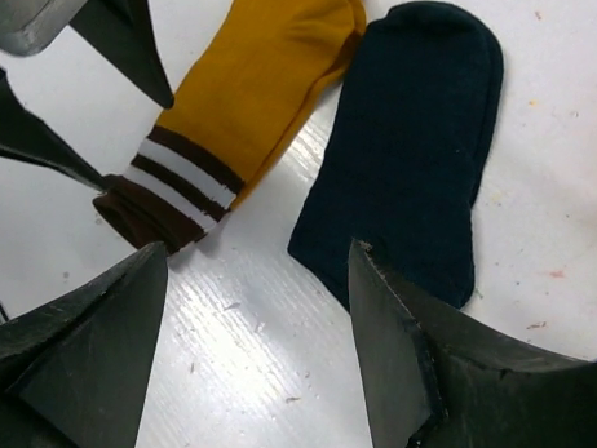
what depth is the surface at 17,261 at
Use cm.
32.5cm
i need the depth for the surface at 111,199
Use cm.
30.1cm
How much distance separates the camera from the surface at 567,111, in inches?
10.7in
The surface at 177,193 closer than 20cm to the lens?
no
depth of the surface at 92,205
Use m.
0.322m
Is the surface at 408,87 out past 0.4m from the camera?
no
